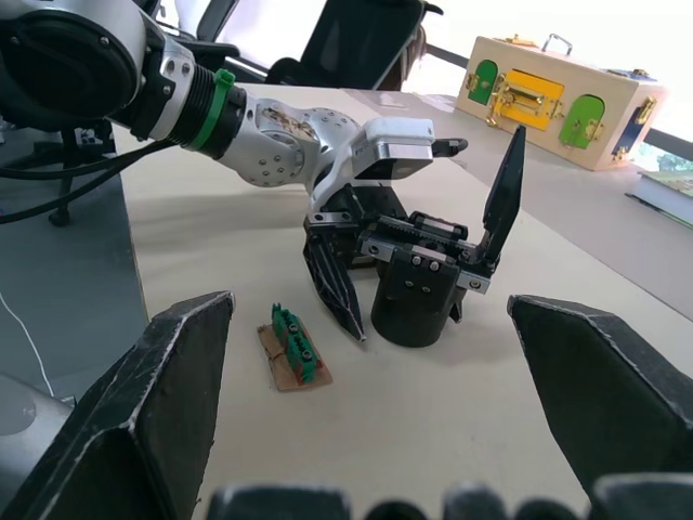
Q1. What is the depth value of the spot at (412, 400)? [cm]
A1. 23.0

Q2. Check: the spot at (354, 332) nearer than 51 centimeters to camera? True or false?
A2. true

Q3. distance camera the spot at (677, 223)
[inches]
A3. 20.9

